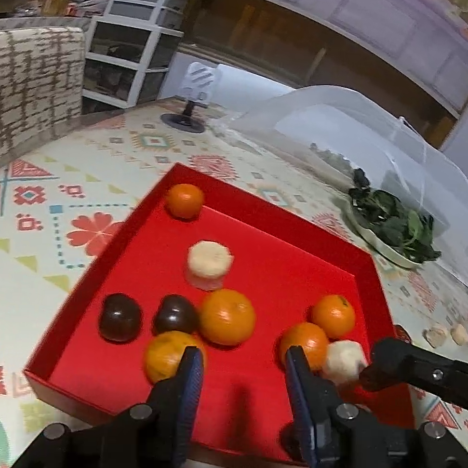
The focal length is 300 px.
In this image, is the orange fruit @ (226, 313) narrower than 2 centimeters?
Nope

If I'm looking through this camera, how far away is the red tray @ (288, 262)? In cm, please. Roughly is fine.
About 29 centimeters

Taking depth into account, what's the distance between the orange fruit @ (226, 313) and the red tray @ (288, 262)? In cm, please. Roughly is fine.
About 13 centimeters

